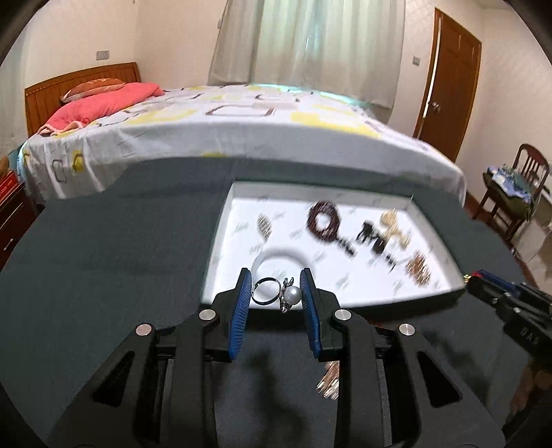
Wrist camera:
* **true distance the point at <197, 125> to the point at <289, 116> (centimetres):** 26.1
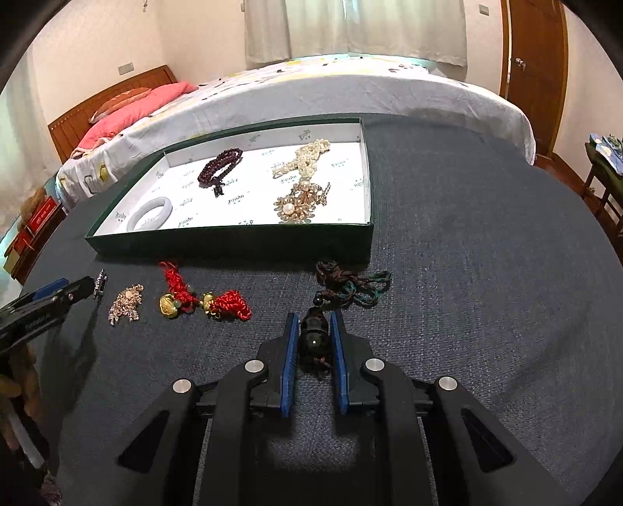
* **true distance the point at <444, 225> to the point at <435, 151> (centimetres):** 16.5
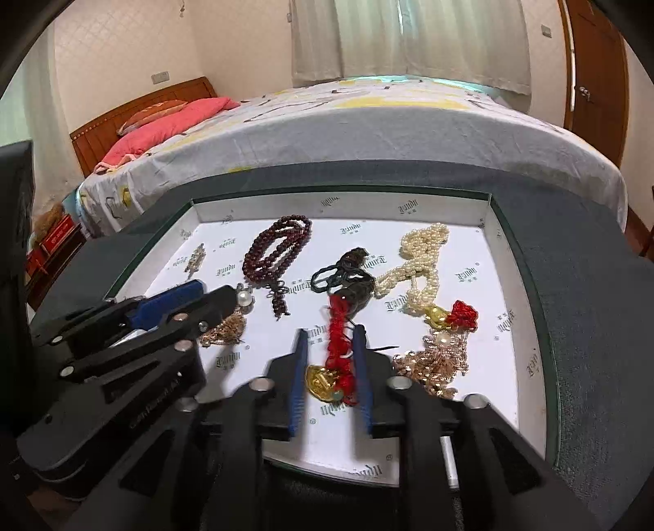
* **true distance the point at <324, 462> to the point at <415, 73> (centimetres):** 183.8
